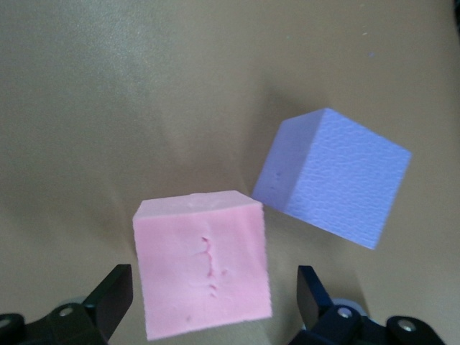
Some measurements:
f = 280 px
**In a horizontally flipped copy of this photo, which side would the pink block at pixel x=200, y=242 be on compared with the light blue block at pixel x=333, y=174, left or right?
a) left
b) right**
b

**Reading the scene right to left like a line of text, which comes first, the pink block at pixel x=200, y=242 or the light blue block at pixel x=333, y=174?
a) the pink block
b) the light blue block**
b

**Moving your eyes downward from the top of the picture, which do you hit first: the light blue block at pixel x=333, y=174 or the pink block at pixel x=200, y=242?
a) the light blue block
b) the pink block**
a

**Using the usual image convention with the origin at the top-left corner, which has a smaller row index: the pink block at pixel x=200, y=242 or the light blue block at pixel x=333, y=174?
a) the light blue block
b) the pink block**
a

